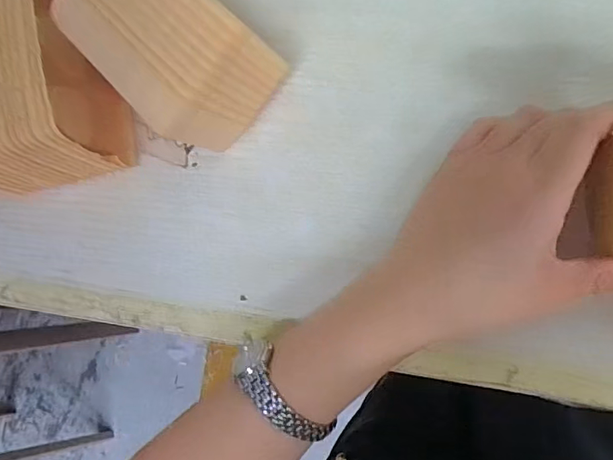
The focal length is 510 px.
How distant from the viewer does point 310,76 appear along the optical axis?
312 millimetres

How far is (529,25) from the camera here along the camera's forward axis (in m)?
0.281

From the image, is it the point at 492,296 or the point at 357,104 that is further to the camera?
the point at 357,104

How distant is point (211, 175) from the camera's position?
32.0 centimetres

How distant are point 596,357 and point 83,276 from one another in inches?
11.92

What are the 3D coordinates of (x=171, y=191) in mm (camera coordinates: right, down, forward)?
(-79, -21, 325)

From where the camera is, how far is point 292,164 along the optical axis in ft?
1.002

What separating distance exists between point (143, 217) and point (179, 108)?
8.8 cm

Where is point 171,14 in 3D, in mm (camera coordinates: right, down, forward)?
(-61, -98, 262)

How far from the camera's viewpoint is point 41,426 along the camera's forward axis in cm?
118.3

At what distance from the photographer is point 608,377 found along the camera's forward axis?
9.29 inches

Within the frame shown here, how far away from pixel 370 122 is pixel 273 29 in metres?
0.083

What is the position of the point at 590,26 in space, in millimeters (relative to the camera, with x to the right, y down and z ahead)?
(152, -107, 270)

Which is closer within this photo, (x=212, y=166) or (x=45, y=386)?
(x=212, y=166)

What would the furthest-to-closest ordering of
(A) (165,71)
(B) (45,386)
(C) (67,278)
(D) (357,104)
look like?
1. (B) (45,386)
2. (C) (67,278)
3. (D) (357,104)
4. (A) (165,71)

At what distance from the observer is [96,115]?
325 mm

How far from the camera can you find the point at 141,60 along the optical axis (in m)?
0.265

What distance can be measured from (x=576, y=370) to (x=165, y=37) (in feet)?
0.857

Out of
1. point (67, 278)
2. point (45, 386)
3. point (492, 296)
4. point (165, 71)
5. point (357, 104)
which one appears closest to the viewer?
point (492, 296)

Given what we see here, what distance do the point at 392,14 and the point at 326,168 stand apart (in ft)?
0.306

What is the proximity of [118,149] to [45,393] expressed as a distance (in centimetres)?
107.1

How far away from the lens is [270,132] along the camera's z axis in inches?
12.30

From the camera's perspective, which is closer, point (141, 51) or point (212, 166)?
point (141, 51)
